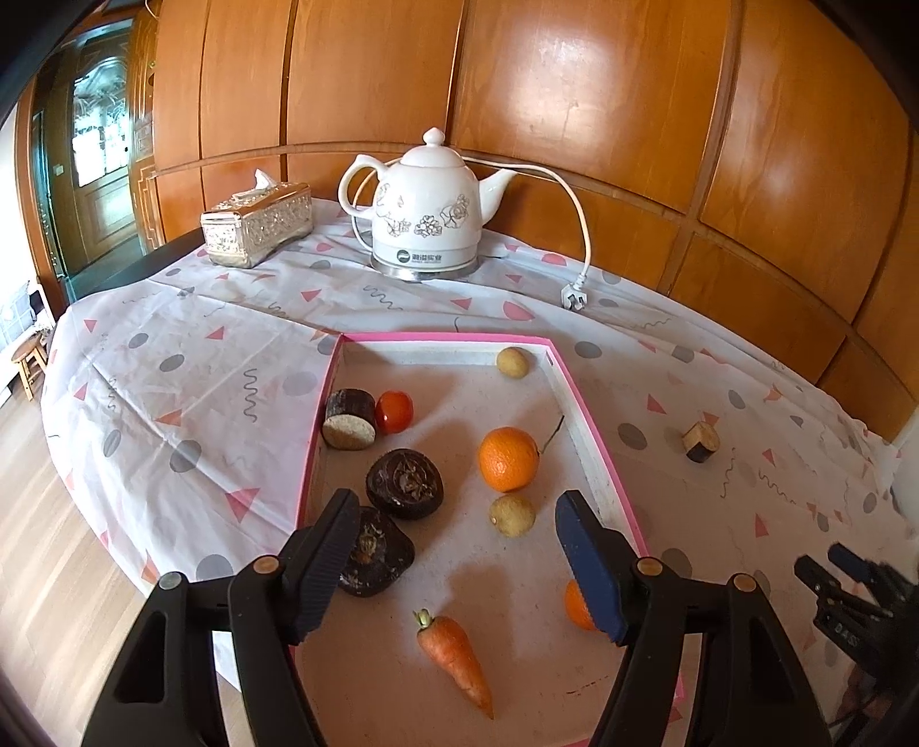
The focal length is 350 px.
Would the camera flash's light be weaker by the time it reached the small red tomato near (394, 405) than at the orange carrot near (441, 639)?
yes
Compared with the orange carrot near (441, 639), does the small red tomato near (394, 405) have more room between it and the photo's bottom edge?
yes
Is a right pan the correct fix for the silver embossed tissue box near (247, 226) being off-centre?
no
